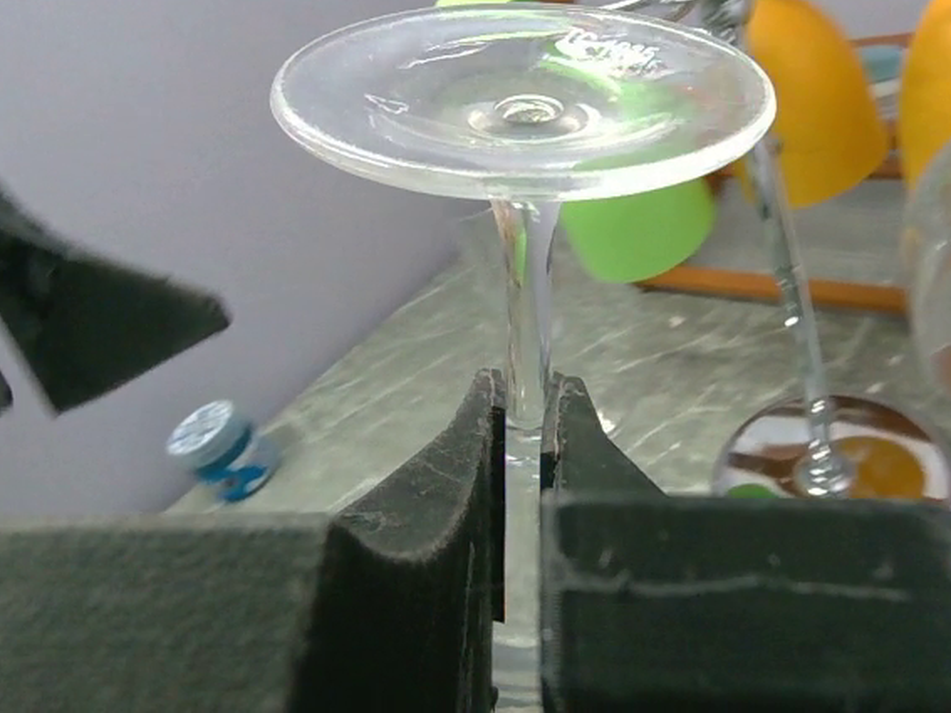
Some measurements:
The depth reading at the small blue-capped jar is 624 mm.
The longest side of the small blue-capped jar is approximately 89 mm.
